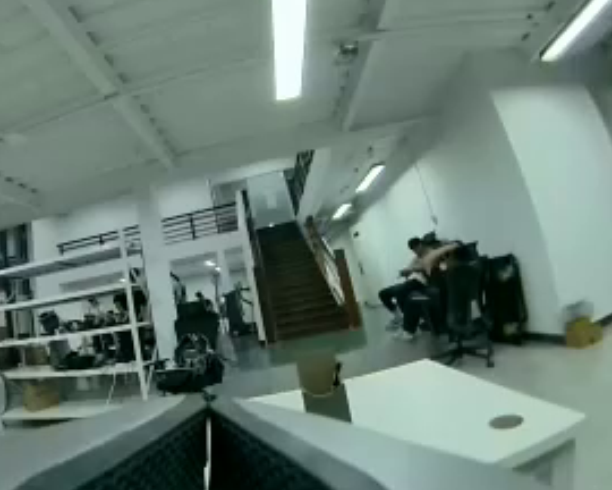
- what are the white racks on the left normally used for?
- Storing things on shelves
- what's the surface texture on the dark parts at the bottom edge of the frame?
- They have a dark, textured grid-like pattern.
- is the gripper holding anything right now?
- Nothing that I can see
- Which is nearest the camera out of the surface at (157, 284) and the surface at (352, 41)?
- the surface at (352, 41)
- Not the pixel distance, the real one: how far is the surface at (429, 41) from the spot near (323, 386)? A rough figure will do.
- 3.3 meters
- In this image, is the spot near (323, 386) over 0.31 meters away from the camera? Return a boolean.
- true
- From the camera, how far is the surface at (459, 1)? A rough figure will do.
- 2.5 meters
